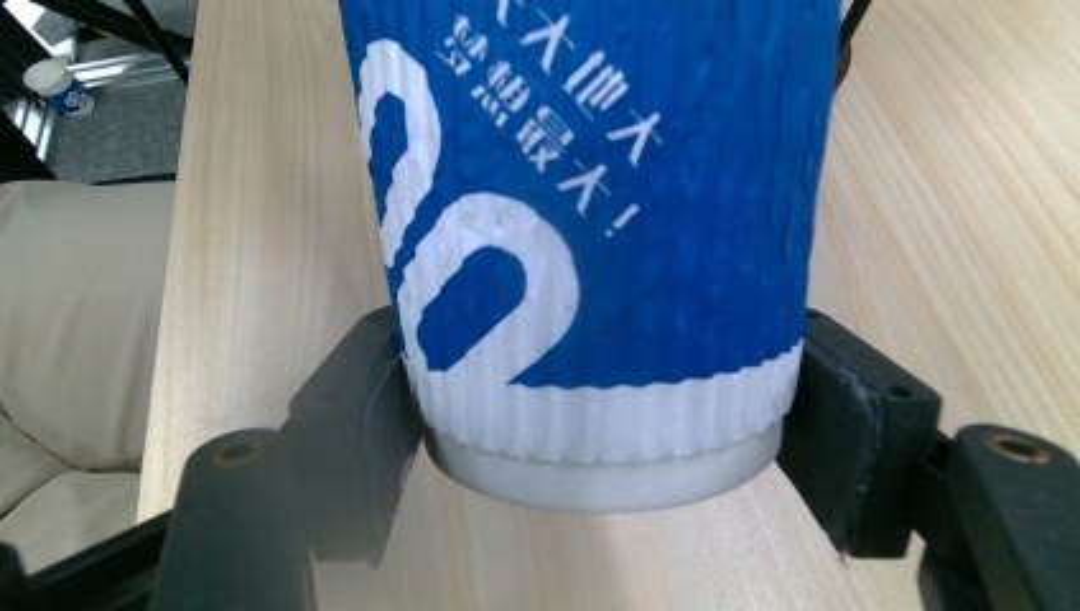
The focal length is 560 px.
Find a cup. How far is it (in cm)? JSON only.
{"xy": [599, 230], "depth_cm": 5.8}
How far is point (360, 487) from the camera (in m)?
0.070
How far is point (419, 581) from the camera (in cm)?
17.1
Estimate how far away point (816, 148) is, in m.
0.062
